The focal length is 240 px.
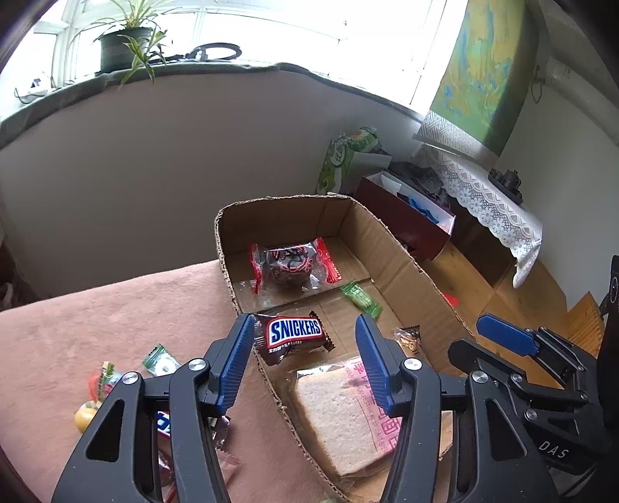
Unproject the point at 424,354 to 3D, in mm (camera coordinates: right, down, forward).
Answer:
(126, 102, 212)

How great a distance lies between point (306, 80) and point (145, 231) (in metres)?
0.626

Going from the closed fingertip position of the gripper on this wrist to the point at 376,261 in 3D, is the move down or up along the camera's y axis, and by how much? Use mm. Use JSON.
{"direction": "up", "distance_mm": 30}

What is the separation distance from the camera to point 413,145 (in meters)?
0.915

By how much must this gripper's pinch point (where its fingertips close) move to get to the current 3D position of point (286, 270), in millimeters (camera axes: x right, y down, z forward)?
(-17, -23, 86)

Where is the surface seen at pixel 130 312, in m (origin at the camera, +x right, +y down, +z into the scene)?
(-0.163, 0.051, 0.175)

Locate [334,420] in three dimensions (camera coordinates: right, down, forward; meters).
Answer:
(0.019, 0.105, 0.127)

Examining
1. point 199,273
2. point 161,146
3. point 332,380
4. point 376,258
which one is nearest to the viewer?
point 332,380

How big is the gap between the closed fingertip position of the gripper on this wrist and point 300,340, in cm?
4.4

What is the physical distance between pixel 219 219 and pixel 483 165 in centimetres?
195.4

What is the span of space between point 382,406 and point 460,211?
1.151 metres

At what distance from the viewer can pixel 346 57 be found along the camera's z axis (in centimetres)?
114.4

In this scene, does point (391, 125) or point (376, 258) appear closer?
point (376, 258)

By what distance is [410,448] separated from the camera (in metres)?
0.041

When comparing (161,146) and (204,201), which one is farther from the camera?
(204,201)

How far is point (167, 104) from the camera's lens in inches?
15.41

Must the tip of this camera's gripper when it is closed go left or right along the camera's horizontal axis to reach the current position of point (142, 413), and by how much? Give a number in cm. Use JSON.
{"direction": "left", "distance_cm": 5.3}

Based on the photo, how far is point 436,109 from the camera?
74.6 centimetres

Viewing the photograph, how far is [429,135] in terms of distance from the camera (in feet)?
2.794

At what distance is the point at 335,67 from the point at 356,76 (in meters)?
0.202

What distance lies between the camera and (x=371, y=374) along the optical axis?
87 mm

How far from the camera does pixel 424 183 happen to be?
32.75 inches

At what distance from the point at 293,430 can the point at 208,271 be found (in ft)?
0.588

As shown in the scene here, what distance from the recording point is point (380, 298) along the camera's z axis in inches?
10.15

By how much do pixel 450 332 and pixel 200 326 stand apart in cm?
23.1

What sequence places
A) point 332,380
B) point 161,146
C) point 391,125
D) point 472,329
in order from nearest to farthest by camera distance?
point 332,380
point 161,146
point 472,329
point 391,125

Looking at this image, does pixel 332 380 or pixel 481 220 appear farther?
pixel 481 220
